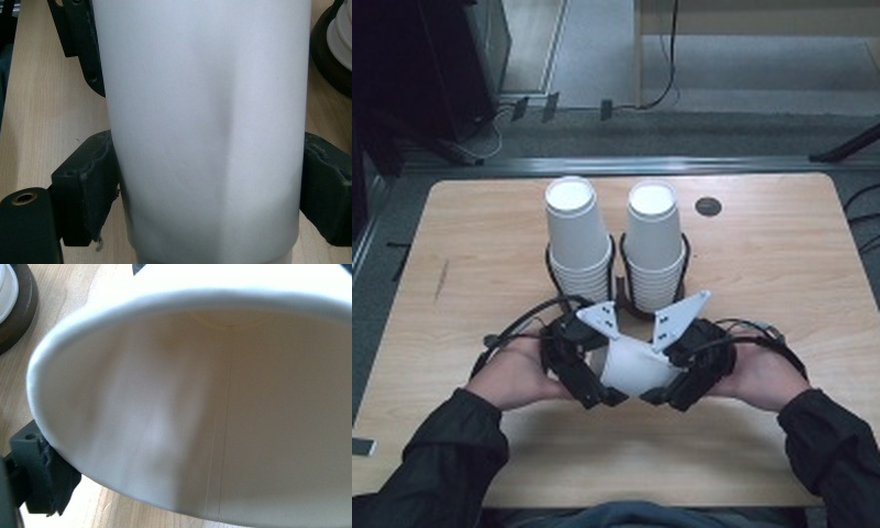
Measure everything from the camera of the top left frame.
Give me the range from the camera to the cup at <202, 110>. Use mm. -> 60 millimeters
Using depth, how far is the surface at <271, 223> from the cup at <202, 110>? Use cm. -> 4.0 centimeters
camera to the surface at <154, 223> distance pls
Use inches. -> 2.8 inches
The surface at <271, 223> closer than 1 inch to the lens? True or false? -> False
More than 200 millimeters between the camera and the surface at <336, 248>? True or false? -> False
